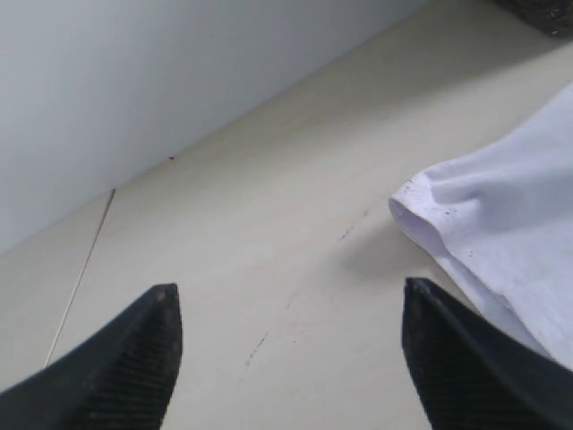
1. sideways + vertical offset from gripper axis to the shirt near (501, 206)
right: 6.0 in, down: 1.8 in
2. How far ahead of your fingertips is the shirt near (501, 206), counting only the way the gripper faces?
7.5 in
